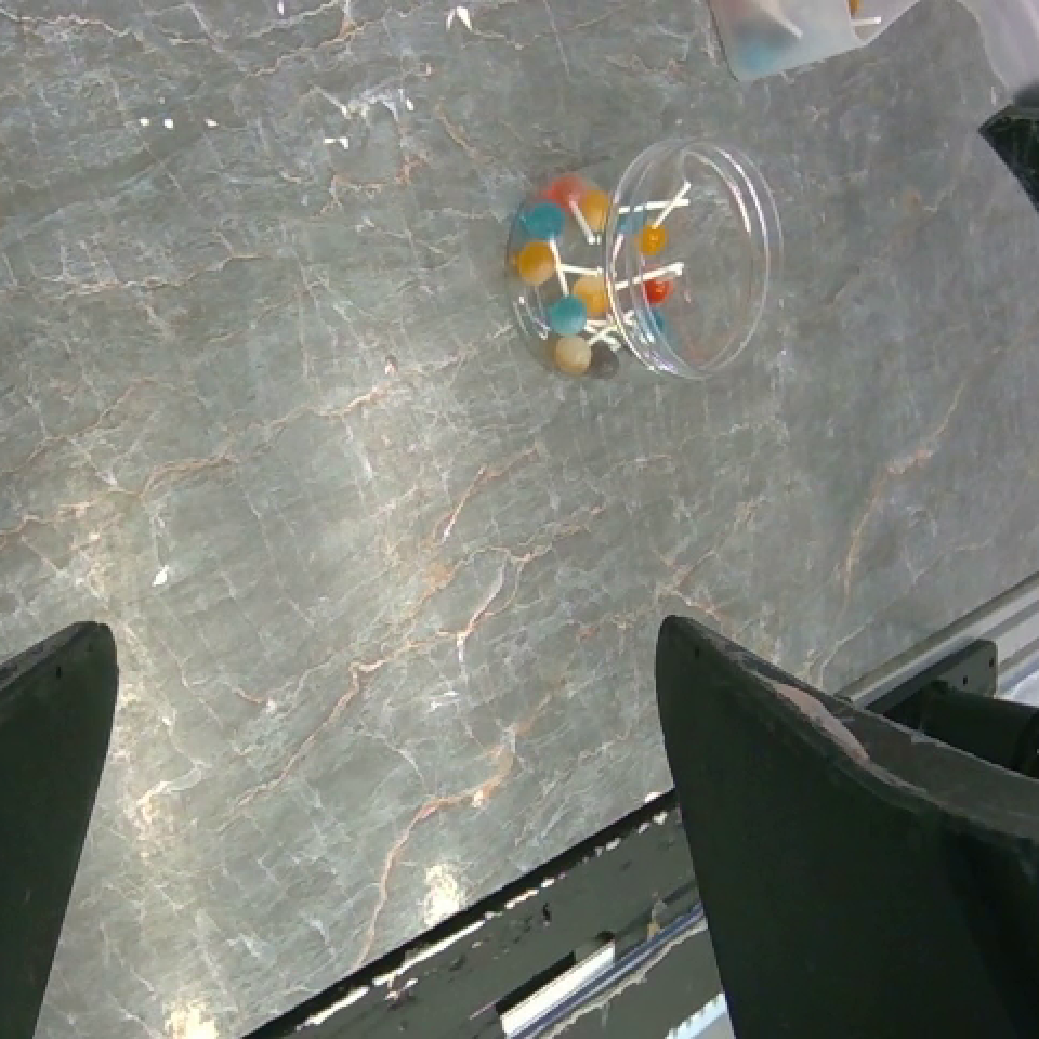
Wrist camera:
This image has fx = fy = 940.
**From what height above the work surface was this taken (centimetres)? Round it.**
26

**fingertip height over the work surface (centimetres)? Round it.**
14

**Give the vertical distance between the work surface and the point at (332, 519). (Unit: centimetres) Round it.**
0

